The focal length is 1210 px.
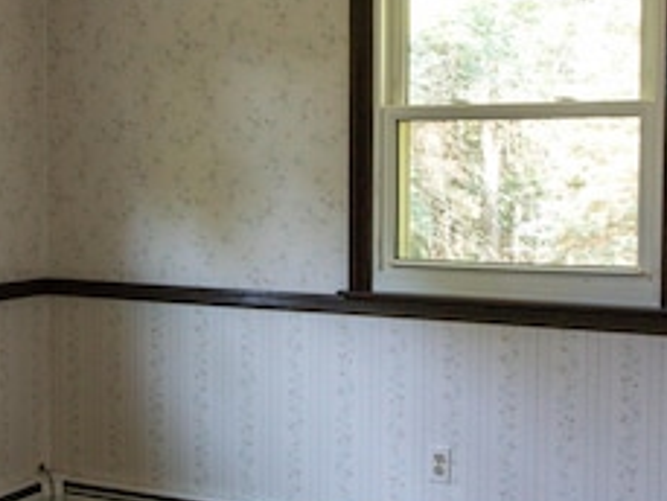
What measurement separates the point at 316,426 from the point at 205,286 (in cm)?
64

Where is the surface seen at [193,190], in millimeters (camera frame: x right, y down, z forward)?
(-507, -216, 4338)

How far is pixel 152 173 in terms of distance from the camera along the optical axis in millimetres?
4410

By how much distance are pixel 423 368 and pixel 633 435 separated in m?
0.69

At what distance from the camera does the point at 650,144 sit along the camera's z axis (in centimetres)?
371

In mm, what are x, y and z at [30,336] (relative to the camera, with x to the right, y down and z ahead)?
(-1148, 325, 4523)

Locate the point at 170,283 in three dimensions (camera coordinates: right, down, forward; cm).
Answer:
(-60, 12, 440)

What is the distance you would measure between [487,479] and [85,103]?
2.00m

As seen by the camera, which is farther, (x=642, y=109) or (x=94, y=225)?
(x=94, y=225)

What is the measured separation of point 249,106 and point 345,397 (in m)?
1.07

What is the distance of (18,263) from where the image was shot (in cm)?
445

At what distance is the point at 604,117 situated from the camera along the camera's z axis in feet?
12.3

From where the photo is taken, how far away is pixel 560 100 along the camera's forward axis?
383cm

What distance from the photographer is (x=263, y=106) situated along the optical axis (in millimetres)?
4203

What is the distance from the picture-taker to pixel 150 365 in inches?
175

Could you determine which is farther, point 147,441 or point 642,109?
point 147,441

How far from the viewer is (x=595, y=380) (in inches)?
149

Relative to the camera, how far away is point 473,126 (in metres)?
3.95

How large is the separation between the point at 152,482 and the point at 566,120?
6.52 feet

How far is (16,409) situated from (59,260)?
58 cm
